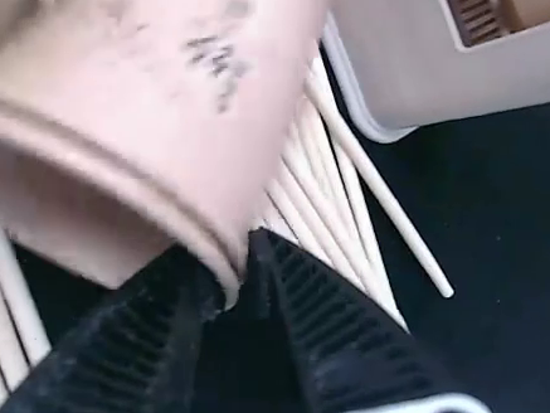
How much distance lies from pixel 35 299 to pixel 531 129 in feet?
0.783

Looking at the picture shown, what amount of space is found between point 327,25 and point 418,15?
0.038 m

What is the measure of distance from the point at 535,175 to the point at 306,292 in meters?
0.214

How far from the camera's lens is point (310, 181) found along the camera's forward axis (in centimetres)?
20.4

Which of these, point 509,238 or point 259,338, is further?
point 509,238

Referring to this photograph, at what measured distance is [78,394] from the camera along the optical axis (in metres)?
0.089

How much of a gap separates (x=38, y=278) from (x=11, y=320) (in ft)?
0.040

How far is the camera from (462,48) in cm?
17.5

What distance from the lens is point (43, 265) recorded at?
6.13 inches

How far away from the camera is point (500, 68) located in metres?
0.169

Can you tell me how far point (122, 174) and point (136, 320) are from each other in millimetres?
26

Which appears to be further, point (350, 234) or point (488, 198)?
point (488, 198)

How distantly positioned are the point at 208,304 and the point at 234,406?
0.274 feet

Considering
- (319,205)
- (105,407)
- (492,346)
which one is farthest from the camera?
(492,346)

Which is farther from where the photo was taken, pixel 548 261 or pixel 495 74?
pixel 548 261

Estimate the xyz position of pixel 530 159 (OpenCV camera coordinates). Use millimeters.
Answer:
(125, -23, 282)

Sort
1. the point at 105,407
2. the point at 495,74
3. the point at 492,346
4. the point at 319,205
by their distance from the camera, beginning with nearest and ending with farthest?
the point at 105,407
the point at 495,74
the point at 319,205
the point at 492,346

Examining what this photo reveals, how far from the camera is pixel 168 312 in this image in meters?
0.106

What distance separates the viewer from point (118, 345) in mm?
98

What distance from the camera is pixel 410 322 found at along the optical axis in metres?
0.234

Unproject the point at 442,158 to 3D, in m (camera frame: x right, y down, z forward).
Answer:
(0.072, -0.021, 0.246)

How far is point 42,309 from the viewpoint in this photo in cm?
15.6

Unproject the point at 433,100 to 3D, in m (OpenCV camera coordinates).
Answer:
(0.054, -0.036, 0.193)
